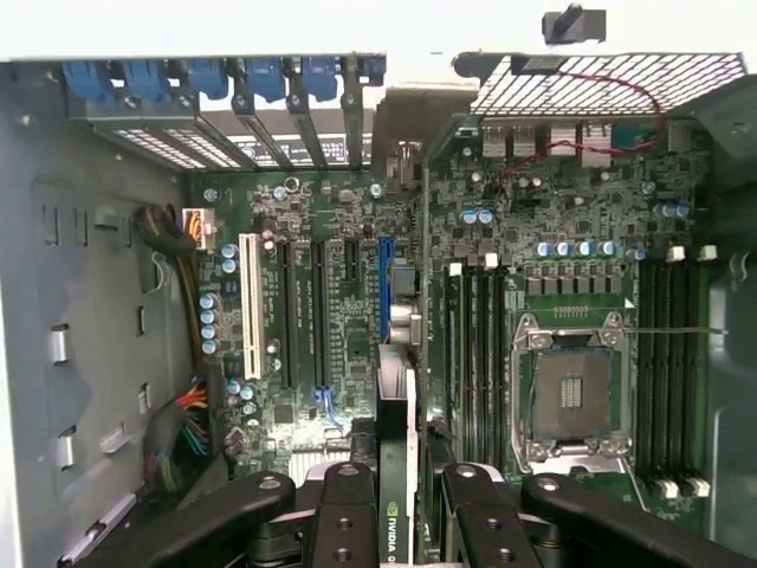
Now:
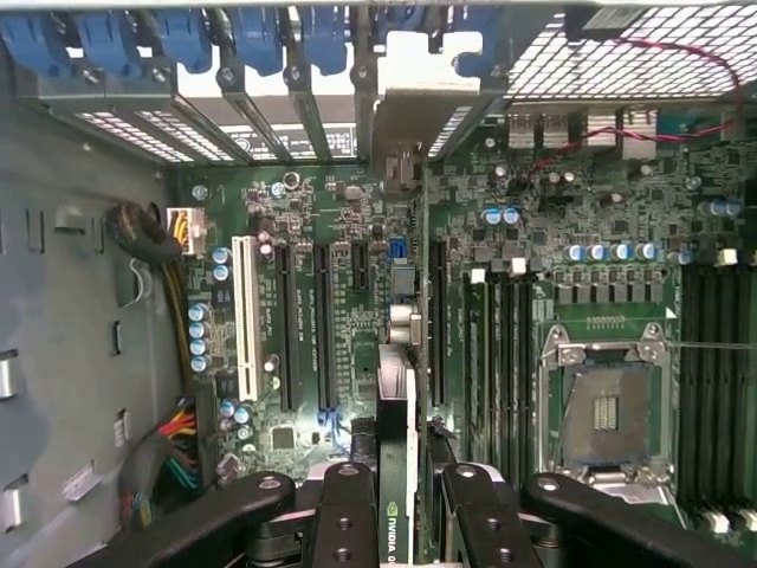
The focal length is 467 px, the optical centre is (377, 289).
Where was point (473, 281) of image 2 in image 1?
[451, 273]
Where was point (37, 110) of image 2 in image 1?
[83, 128]
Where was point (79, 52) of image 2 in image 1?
[121, 83]
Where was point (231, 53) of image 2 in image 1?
[243, 83]
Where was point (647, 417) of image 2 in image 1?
[608, 396]
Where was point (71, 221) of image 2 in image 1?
[107, 220]
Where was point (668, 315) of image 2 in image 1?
[627, 305]
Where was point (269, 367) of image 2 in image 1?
[271, 350]
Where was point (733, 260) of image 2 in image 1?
[682, 256]
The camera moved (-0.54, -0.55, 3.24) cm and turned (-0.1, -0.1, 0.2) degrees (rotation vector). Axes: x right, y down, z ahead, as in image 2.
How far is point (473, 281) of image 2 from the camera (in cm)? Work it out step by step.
In image 1: (451, 273)
Lens distortion: small
With the camera's turn undone = (451, 273) rotated by (0.1, 0.1, -0.2) degrees = (452, 272)
Parallax in x = 452 - 473 = -21 px
Pixels from centre = 452 - 377 = 75 px
Depth = (focal length * move right - pixels from centre * move ahead) / parallax = (467 * (-0.54) - 75 * 3.24) / (-21) = (-252.18 - 243) / (-21) = -495.18 / (-21) = 23.6 cm
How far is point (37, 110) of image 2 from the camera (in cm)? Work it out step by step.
In image 1: (83, 128)
Lens distortion: small
With the camera's turn undone = (83, 128) rotated by (0.1, 0.1, -0.2) degrees = (83, 128)
Parallax in x = 83 - 37 = 46 px
Pixels from centre = 83 - 377 = -294 px
Depth = (focal length * move right - pixels from centre * move ahead) / parallax = (467 * (-0.54) - (-294) * 3.24) / 46 = (-252.18 - (-952.56)) / 46 = 700.38 / 46 = 15.2 cm
